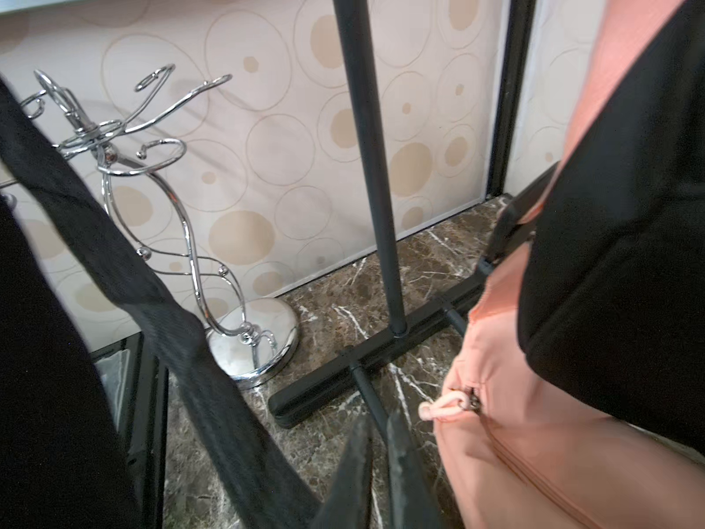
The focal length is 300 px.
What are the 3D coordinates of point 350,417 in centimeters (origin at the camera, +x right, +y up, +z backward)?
(-0.1, -18.6, -38.8)

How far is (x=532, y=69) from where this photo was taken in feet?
1.636

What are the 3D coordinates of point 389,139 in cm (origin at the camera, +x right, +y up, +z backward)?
(6.9, 21.0, -52.7)

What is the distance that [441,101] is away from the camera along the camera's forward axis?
521mm

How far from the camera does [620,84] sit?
75 millimetres

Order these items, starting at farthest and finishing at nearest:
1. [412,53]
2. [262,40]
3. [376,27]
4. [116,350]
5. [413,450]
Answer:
[116,350] → [412,53] → [376,27] → [262,40] → [413,450]

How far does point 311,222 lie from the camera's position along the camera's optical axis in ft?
1.852

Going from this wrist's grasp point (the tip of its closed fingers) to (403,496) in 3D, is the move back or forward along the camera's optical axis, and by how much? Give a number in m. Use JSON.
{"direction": "back", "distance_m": 0.031}

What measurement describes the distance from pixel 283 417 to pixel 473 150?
0.586m

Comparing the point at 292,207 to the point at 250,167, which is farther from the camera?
the point at 292,207

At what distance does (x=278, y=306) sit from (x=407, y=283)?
0.735 ft

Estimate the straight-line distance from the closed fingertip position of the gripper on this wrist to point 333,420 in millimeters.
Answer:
328

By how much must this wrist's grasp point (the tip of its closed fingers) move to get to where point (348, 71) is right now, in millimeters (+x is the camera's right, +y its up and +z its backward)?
(-11, 175, -111)

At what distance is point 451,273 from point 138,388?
0.530 metres

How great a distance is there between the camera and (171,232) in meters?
0.481

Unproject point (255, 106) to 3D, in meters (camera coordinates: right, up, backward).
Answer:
(-0.132, 0.205, -0.422)

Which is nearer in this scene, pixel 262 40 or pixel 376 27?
pixel 262 40

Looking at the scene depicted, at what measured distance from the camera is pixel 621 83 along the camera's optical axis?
75 mm

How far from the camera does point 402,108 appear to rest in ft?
1.647

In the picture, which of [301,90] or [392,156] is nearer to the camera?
[301,90]

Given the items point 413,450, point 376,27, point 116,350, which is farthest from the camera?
point 116,350

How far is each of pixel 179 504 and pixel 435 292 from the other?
42.6 cm

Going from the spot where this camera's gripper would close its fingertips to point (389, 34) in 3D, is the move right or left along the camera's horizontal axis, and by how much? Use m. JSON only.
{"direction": "right", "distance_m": 0.046}

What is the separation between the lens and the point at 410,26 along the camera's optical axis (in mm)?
433

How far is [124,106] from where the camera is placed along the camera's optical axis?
0.373 m

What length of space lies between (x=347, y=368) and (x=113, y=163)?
321mm

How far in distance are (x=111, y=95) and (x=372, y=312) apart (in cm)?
42.1
